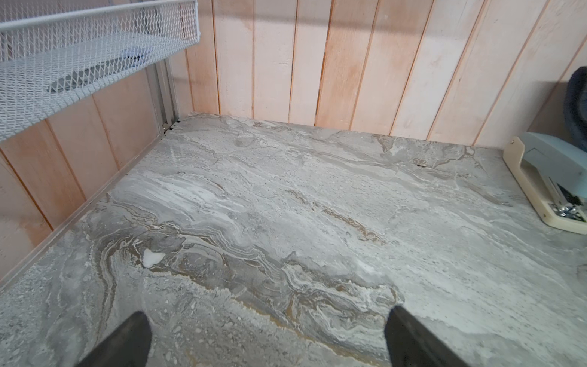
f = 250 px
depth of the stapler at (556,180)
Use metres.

approximately 0.321 m

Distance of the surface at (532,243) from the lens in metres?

approximately 0.294 m

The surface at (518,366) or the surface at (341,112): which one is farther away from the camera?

the surface at (341,112)

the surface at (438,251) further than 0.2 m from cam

yes

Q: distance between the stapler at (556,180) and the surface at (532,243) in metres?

approximately 0.083 m

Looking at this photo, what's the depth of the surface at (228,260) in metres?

approximately 0.234 m

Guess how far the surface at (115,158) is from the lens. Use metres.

approximately 0.368 m

